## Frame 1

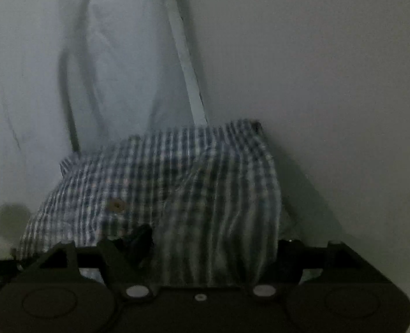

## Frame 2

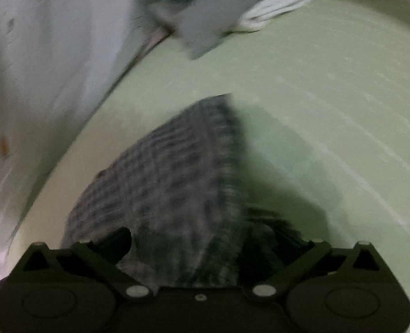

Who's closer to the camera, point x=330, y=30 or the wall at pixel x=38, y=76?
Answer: point x=330, y=30
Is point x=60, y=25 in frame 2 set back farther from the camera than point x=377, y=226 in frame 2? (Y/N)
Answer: Y
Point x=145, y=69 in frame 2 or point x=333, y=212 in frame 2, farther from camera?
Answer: point x=145, y=69 in frame 2
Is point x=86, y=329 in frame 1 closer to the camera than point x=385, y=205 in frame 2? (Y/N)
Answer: Y
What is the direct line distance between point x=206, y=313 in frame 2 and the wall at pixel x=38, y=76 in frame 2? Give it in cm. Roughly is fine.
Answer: approximately 47 cm
